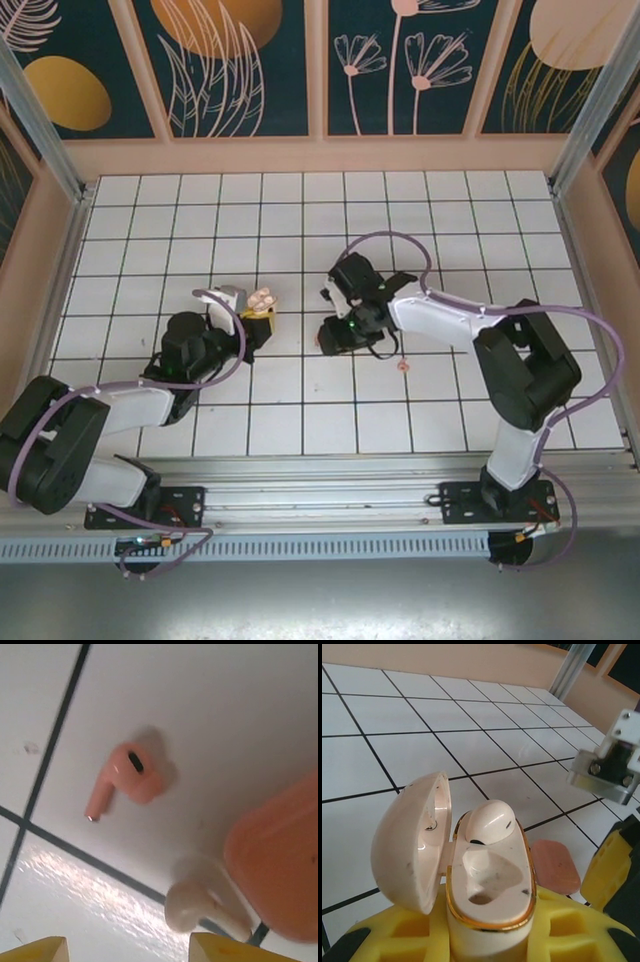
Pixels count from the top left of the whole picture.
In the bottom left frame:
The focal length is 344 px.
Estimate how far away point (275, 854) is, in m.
0.099
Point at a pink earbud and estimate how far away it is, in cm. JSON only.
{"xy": [133, 774], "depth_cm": 11.2}
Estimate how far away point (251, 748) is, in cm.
11.0
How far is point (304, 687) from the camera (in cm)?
10.3
